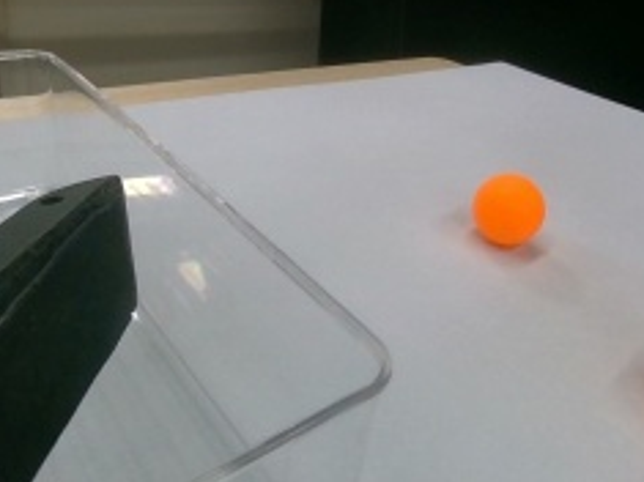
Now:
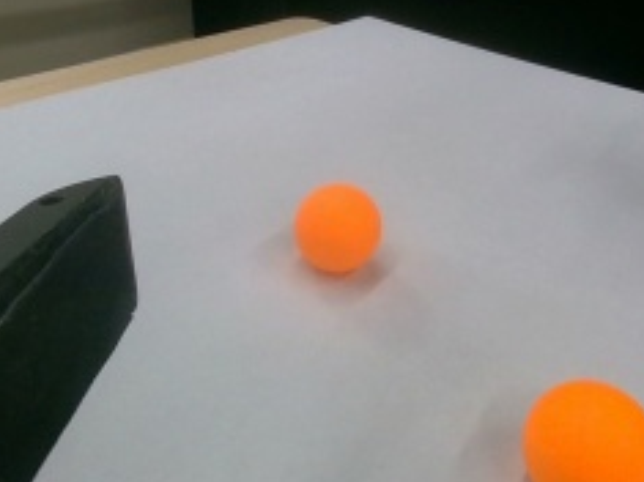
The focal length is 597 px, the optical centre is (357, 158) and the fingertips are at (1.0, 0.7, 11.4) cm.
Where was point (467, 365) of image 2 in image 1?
[616, 323]
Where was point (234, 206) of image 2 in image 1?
[411, 189]
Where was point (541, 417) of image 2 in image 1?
out of view
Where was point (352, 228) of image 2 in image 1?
[522, 210]
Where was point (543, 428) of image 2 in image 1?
out of view
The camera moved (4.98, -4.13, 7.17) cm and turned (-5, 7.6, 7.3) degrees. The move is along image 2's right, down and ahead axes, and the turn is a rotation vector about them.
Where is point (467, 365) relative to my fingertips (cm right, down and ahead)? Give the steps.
Same point in image 1: (616, 323)
Lens distortion: small
Corrected for the turn = (616, 323) rotated by (5, -7.6, -7.3) degrees = (537, 235)
Parallax in y = 235 - 365 = -130 px
Pixels from centre = 235 - 158 = 77 px
Depth = (focal length * move down - pixels from centre * move ahead) / parallax = (597 * (-4.13) - 77 * 7.17) / (-130) = (-2465.61 - 552.09) / (-130) = -3017.7 / (-130) = 23.2 cm
Right of the camera = (x - centre x) * depth / focal length = (467 - 357) * 23.2 / 597 = 4.3 cm
Down from the camera = (y - centre y) * depth / focal length = (365 - 158) * 23.2 / 597 = 8.0 cm
From the fingertips = (right, down, depth) - fingertips = (4.3, 8.0, 23.2) - (1.0, 0.7, 11.4) = (3.3, 7.3, 11.8) cm
Between the fingers? no
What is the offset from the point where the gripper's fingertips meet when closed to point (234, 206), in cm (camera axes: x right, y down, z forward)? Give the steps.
Same point in image 1: (411, 189)
Lens distortion: small
Corrected for the turn = (411, 189) rotated by (5, -7.6, -7.3) degrees = (332, 135)
Parallax in x = 332 - 234 = 98 px
Pixels from centre = 332 - 357 = -25 px
Depth = (focal length * move right - pixels from centre * move ahead) / parallax = (597 * 4.98 - (-25) * 7.17) / 98 = (2973.06 - (-179.25)) / 98 = 3152.31 / 98 = 32.2 cm
Right of the camera = (x - centre x) * depth / focal length = (234 - 357) * 32.2 / 597 = -6.6 cm
Down from the camera = (y - centre y) * depth / focal length = (206 - 158) * 32.2 / 597 = 2.6 cm
From the fingertips = (right, down, depth) - fingertips = (-6.6, 2.6, 32.2) - (1.0, 0.7, 11.4) = (-7.6, 1.9, 20.8) cm
Between the fingers? no
